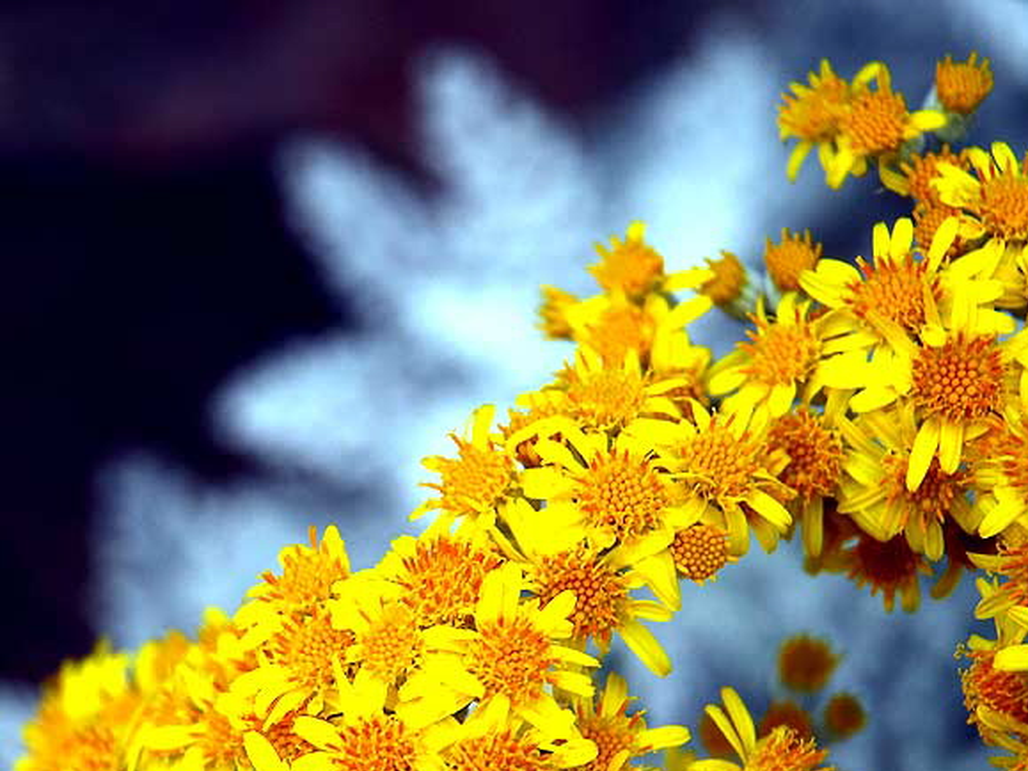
Can you tell how far the dense flower cluster seen at column 560, row 546 is from the camera? Answer: 6.4 inches.
For this image, determine the depth of the yellow flower seen at column 1011, row 192. Answer: 6.8 inches.
What's the camera's distance to the daisy-like flower seen at column 503, row 656? Answer: 6.2 inches.
Need depth of pixel column 918, row 533 from the camera. Answer: 6.7 inches.
